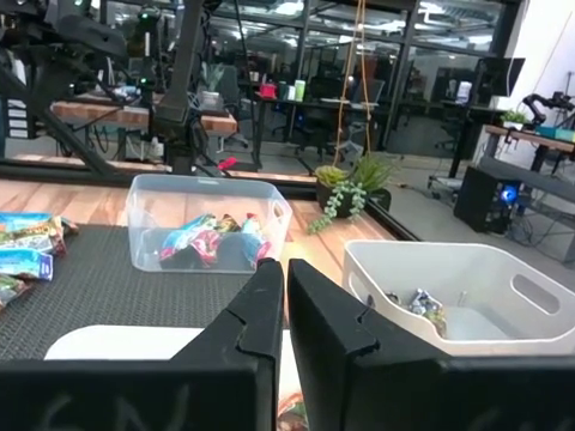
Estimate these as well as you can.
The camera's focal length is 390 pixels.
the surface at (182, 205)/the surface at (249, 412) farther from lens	The surface at (182, 205)
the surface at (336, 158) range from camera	14.4 ft
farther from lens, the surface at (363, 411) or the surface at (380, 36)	The surface at (380, 36)
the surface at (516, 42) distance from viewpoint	13.3 ft
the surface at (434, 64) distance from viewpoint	14.3 ft
